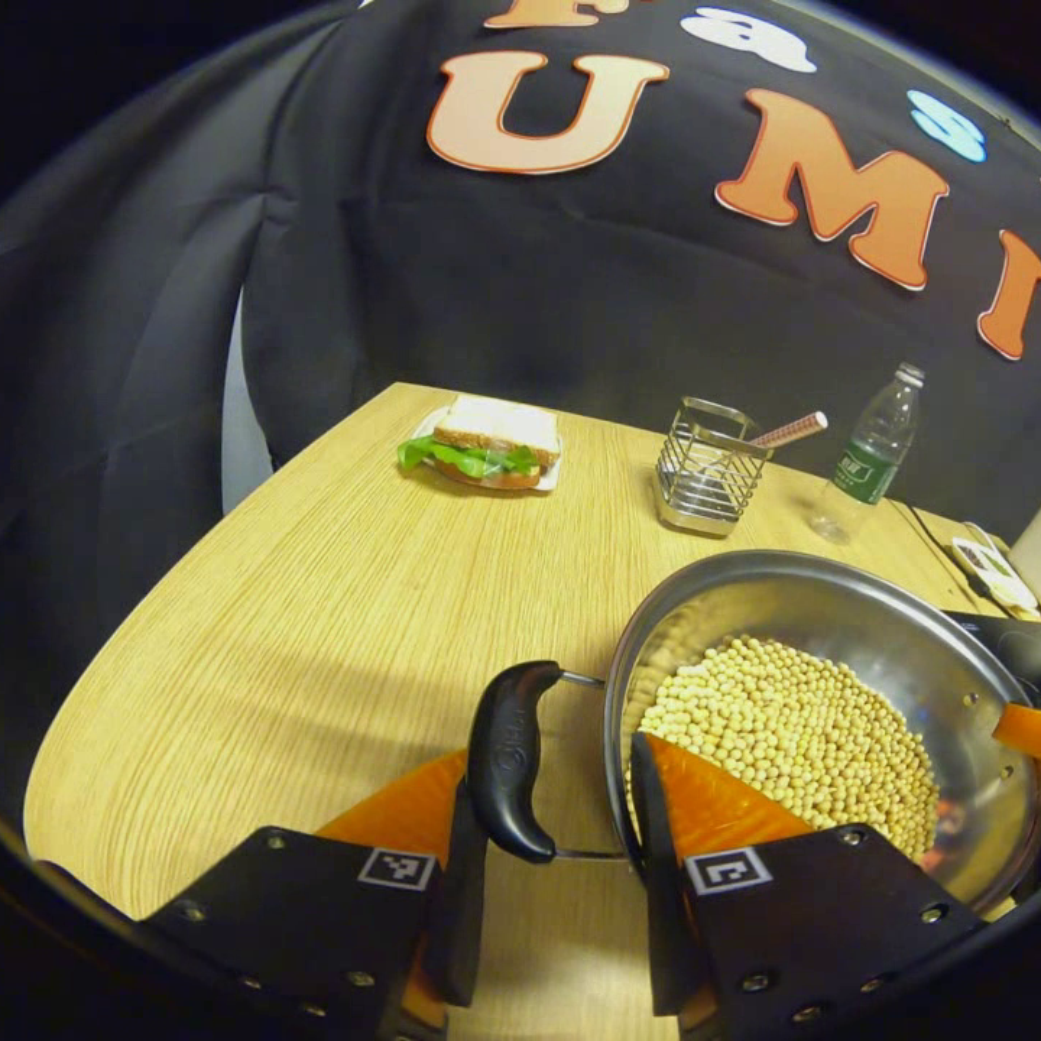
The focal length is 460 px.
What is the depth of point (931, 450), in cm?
59.1
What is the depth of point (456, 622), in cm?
24.7
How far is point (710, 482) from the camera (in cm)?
38.8
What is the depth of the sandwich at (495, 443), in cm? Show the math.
True size ~ 10.3 cm
Edges: (433, 432), (558, 456)
Apparent size = sqrt((558 - 433)**2 + (456 - 432)**2) = 127 px
Distance from the camera = focal length * true size / apparent size = 460 * 10.3 / 127 = 37.3 cm
